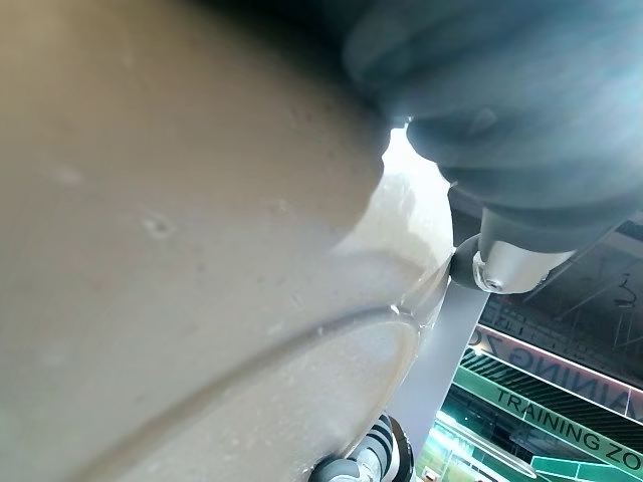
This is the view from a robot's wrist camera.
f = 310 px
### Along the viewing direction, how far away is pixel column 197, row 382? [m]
0.064

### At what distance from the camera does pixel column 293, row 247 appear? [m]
0.069

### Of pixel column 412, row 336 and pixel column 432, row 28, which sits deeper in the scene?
pixel column 412, row 336

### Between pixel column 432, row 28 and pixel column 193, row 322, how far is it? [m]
0.061

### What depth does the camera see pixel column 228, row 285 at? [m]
0.062

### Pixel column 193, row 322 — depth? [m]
0.060

